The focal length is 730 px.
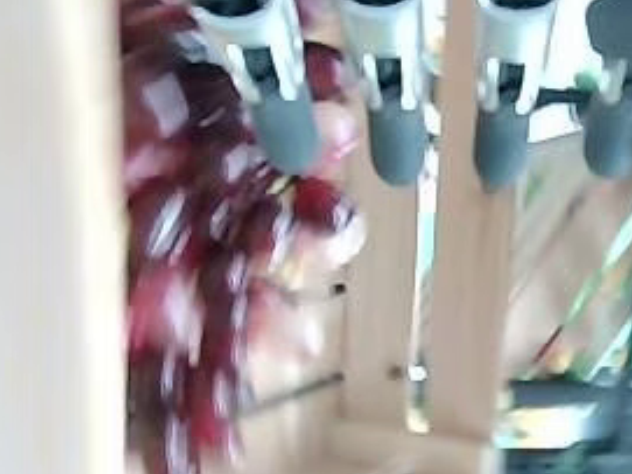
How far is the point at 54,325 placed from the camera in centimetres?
14.5

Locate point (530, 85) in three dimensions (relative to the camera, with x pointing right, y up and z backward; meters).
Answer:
(0.049, 0.034, -0.169)

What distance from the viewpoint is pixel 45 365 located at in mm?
145

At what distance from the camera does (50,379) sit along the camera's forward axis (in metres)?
0.145

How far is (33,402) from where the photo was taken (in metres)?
0.147

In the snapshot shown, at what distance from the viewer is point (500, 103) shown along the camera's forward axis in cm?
16.6

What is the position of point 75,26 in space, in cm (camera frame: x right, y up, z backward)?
(-3.8, 3.3, -14.2)

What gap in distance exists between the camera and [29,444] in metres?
0.147

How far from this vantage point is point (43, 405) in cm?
14.6

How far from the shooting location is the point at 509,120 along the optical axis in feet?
0.576

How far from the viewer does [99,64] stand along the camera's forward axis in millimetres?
144
